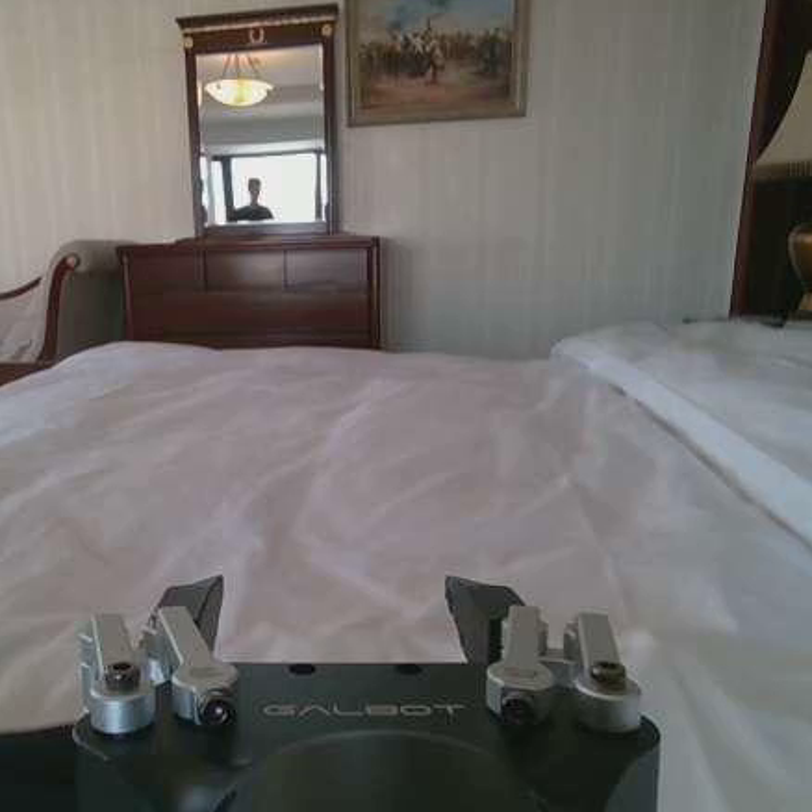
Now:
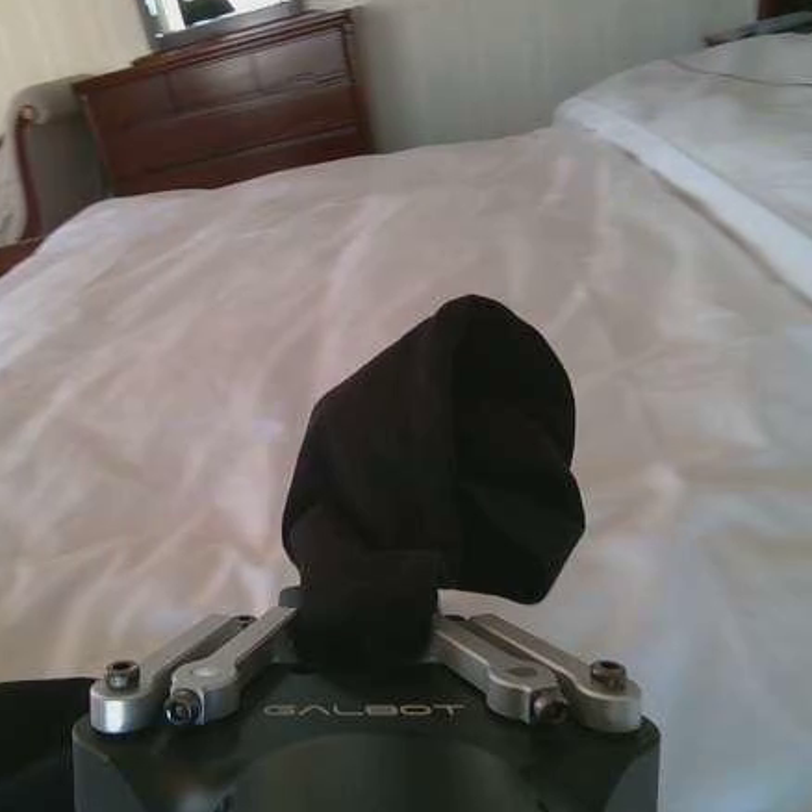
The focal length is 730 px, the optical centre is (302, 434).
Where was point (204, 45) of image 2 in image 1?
[244, 239]
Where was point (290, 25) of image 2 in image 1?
[323, 238]
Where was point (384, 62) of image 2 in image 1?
[401, 287]
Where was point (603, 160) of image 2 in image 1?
[593, 387]
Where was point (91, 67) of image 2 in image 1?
[139, 236]
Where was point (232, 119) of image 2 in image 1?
[255, 306]
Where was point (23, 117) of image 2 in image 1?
[65, 263]
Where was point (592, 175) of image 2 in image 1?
[581, 395]
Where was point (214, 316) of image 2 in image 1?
[211, 443]
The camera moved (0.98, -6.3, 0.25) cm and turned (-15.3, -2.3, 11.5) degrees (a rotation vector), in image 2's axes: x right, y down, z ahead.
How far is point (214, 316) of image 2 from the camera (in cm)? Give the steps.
Same point in image 1: (211, 443)
Lens distortion: small
With the camera's turn undone = (211, 443) rotated by (15.3, 2.3, -11.5) degrees = (222, 261)
Parallax in y = 261 - 316 = -55 px
Pixels from centre = 261 - 434 = -173 px
Depth = (focal length * move down - pixels from centre * move ahead) / parallax = (730 * (-6.3) - (-173) * 0.25) / (-55) = (-4599 - (-43.25)) / (-55) = -4555.75 / (-55) = 82.8 cm
